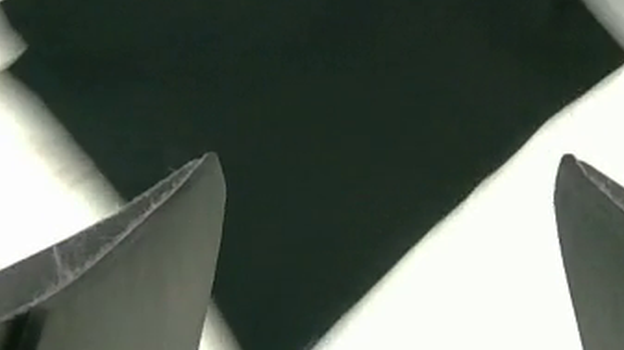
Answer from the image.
Determine whether the black cloth at (x=308, y=2) is positioned to the right of the gripper in the frame. (Y/N) N.
Along the line the hand is pointing, how far ahead of the fingertips does the black cloth at (x=308, y=2) lie in cm? 20.2 centimetres.
